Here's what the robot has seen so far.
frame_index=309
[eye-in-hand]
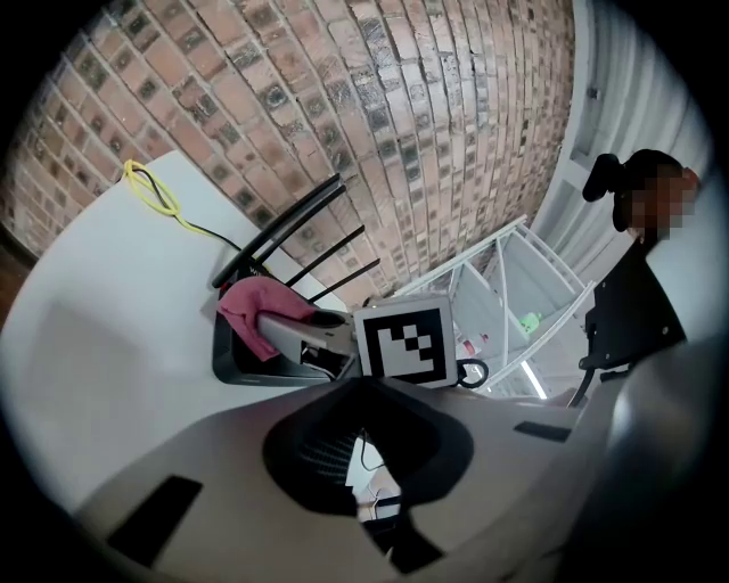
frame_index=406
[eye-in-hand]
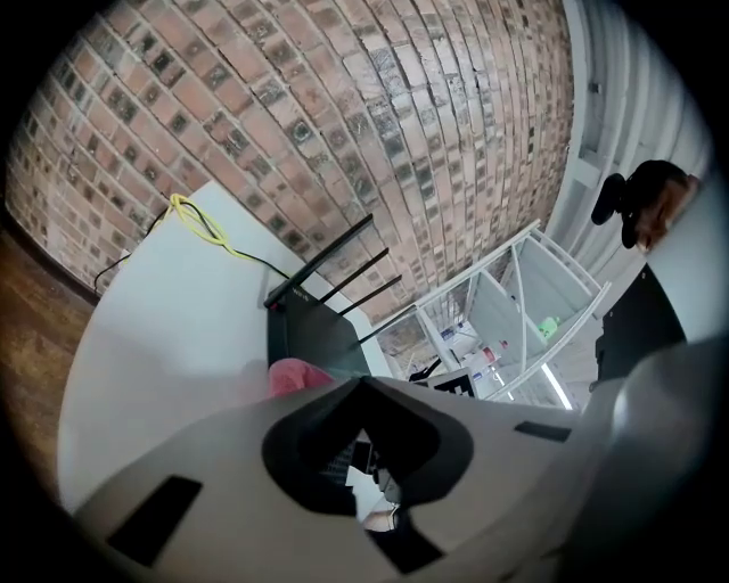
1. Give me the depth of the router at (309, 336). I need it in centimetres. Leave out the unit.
26.1
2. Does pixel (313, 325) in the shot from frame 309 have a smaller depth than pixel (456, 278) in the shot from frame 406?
yes
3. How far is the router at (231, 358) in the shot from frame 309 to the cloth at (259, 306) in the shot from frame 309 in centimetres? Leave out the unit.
6.0
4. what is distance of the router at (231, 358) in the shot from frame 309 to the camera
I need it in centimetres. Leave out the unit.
14.0
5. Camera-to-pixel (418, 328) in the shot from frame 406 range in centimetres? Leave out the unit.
140.6
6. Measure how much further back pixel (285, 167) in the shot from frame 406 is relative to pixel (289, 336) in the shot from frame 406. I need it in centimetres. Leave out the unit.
11.3
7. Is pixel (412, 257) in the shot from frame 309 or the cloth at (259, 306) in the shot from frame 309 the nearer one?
cloth at (259, 306) in the shot from frame 309
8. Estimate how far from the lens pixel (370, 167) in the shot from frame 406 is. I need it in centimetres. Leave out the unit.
40.2
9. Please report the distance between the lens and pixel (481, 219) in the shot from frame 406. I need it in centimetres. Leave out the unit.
69.0
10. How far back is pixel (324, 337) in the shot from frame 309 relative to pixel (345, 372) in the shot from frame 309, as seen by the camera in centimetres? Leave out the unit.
2.3
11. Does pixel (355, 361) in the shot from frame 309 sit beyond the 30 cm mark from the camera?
no
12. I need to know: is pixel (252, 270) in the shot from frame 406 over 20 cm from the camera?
yes
